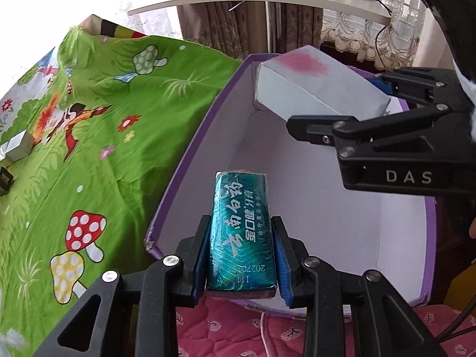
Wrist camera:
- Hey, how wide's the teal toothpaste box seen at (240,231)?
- 3.0 centimeters
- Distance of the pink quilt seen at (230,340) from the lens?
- 14.5 centimeters
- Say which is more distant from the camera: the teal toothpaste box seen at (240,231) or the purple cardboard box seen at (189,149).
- the purple cardboard box
